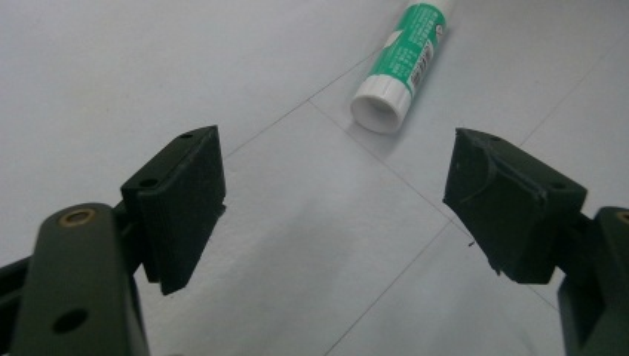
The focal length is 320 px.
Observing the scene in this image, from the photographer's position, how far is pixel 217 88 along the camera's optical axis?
0.176 m

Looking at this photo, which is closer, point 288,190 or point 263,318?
point 263,318

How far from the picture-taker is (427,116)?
16.4 centimetres

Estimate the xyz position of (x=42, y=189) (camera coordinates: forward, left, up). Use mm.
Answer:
(148, 127, -5)

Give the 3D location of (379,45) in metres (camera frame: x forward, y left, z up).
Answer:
(0.189, -0.038, 0.078)

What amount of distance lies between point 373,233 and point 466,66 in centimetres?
11.4

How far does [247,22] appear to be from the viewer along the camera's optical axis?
0.660 ft

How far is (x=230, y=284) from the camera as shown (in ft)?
0.419

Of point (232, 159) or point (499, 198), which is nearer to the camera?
point (499, 198)

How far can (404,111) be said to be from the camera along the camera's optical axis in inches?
5.69

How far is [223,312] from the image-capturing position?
0.122m

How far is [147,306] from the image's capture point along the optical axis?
0.407 feet

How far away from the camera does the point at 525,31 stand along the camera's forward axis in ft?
0.628

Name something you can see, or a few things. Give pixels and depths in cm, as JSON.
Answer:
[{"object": "glue stick", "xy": [401, 63], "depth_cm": 14.8}]

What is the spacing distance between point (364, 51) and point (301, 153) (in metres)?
0.078

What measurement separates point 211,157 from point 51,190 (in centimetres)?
10.2

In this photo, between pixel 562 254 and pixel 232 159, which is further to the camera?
pixel 232 159

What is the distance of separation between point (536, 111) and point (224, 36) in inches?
7.07
